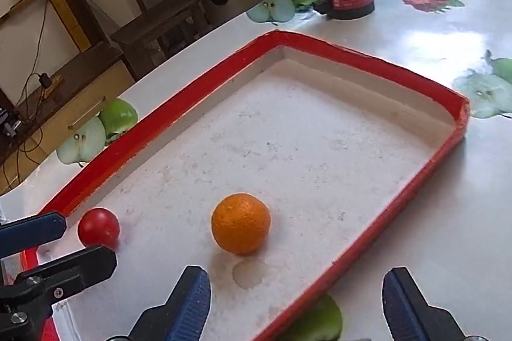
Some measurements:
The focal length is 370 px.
Q: Hey, quick question: would the small orange fruit at (242, 219) be too wide for the gripper if the fingers open to 10 millimeters?
(a) No (b) Yes
A: (b)
Q: Direction check: does moving the red-rimmed tray at (329, 132) to the small orange fruit at (242, 219) mean going left or right in the image?
(a) left (b) right
A: (a)
Q: The small red tomato at (98, 227): which way does the red-rimmed tray at (329, 132) have to move to get there, right or left?
(a) left (b) right
A: (a)
Q: Which way does the red-rimmed tray at (329, 132) have to go in the picture to reach the small orange fruit at (242, 219)? Up or down?
(a) down (b) up
A: (a)
Q: with the red-rimmed tray at (329, 132) as reference, is the small red tomato at (98, 227) up or down in the image
(a) up (b) down
A: (b)
